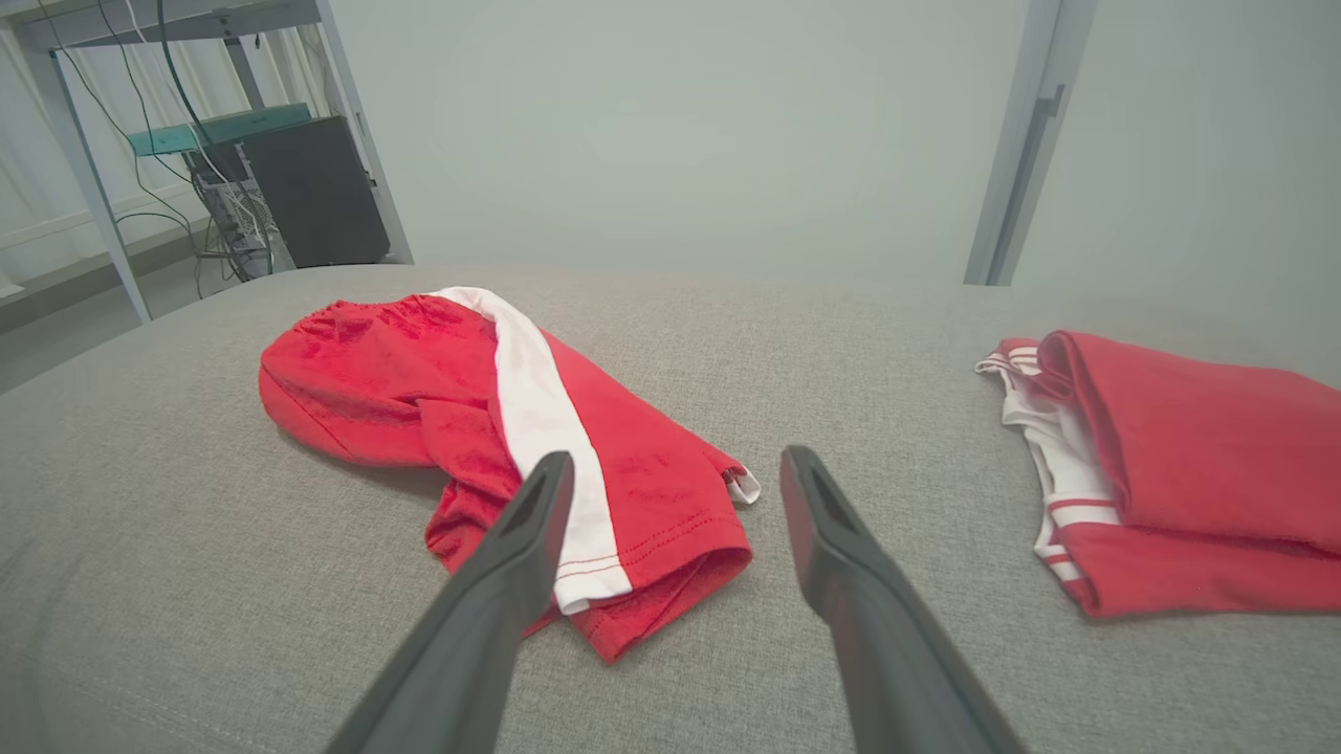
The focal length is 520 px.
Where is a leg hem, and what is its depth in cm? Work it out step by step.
Position in the image: (671, 585)
Edge pixels: (587, 637), (741, 527)
Apparent size = √((741 - 587)² + (637 - 527)²) = 189 px
Physical size ≈ 7.1 cm
Distance from the camera = focal length × physical size / apparent size = 520 × 7.1 / 189 = 19.5 cm
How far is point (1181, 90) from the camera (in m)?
0.559
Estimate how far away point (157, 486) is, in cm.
29.5
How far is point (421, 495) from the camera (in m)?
0.269
